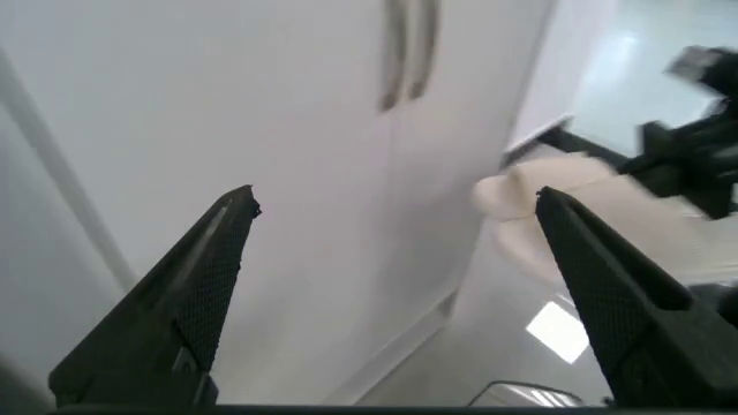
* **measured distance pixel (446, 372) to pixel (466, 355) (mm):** 71
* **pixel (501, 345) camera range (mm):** 893
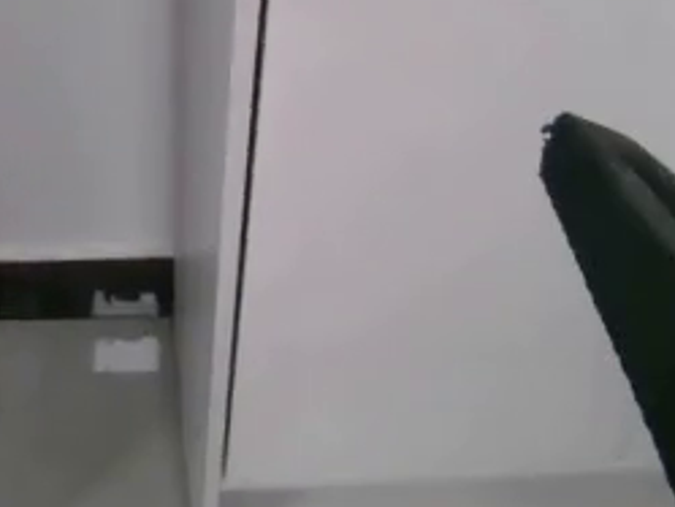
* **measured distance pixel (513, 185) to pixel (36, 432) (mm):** 494
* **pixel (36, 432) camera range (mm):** 737
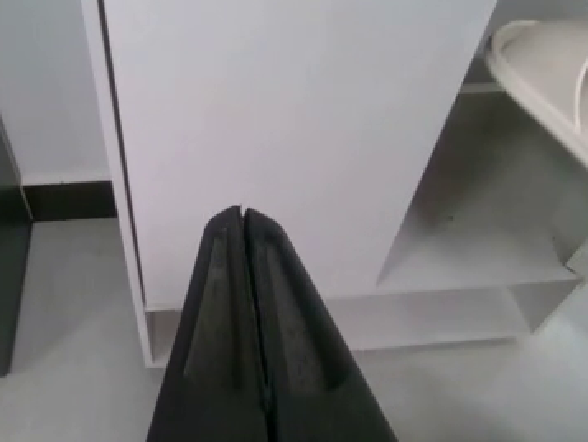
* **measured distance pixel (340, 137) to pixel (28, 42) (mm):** 397
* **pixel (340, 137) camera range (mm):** 425
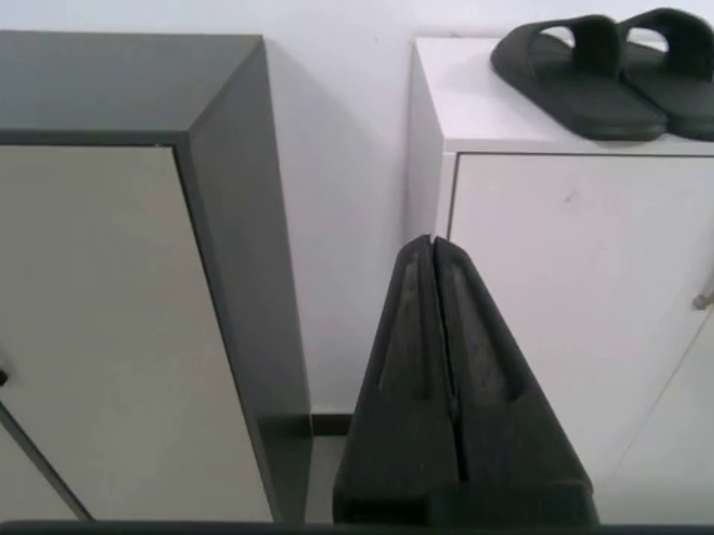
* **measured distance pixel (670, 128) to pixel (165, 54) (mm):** 433
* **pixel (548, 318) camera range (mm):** 397
